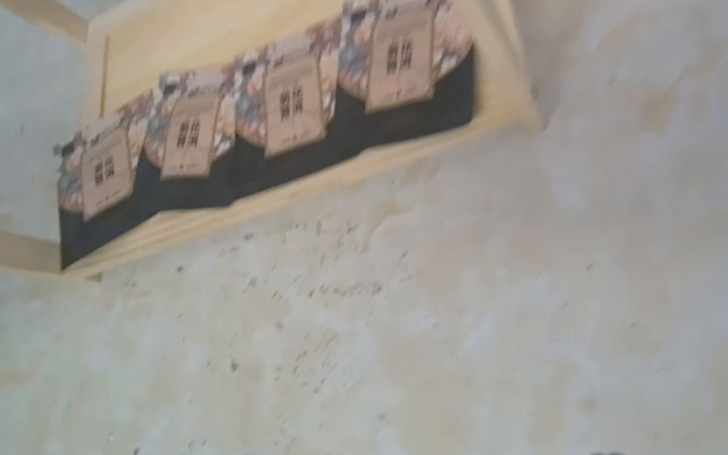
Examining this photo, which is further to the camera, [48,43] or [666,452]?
[48,43]

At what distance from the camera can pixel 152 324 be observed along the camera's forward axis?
358 millimetres

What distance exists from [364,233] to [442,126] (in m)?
0.071

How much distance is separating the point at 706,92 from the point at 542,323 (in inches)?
4.63

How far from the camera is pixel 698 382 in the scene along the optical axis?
8.05 inches

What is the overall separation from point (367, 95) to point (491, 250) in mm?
97

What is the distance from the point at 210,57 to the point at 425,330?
209 millimetres

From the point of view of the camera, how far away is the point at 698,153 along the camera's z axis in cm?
21.5

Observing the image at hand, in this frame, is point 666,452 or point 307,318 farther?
point 307,318

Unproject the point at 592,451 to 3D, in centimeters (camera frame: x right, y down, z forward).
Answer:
(9.2, 8.2, 22.0)

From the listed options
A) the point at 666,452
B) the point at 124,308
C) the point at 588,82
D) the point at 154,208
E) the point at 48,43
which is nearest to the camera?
the point at 666,452

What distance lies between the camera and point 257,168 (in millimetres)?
309

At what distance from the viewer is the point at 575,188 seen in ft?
0.788

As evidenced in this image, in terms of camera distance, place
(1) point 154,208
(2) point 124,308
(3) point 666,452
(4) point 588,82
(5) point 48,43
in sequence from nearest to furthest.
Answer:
1. (3) point 666,452
2. (4) point 588,82
3. (1) point 154,208
4. (2) point 124,308
5. (5) point 48,43

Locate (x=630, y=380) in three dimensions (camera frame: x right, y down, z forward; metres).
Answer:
(0.107, 0.056, 0.217)

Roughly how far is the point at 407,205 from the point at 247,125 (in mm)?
105

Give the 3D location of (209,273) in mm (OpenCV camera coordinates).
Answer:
(-87, 23, 343)

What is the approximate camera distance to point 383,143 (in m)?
0.268

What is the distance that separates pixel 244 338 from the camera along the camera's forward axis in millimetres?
320

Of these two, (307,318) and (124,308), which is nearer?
(307,318)

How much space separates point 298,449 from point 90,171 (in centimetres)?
21.4

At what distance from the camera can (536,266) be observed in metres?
0.243

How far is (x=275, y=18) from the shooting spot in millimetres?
329
